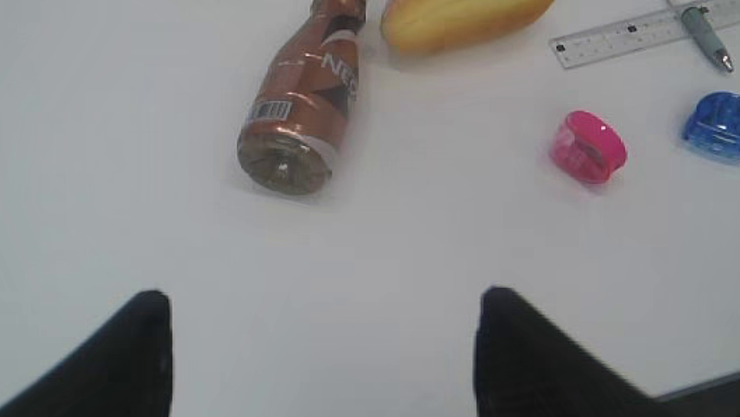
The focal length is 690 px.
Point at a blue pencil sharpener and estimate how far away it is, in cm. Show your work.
Location: (722, 127)
Edges: (712, 156), (737, 94)
Span in the image = √((737 - 712)² + (156 - 94)²) = 67 px
True span ≈ 4.3 cm
Depth = focal length · true span / span in the image = 690 · 4.3 / 67 = 44.3 cm
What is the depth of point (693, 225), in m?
0.391
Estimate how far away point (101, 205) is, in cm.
42.0
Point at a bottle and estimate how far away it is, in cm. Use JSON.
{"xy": [292, 134], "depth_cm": 37.1}
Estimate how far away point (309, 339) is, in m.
0.363
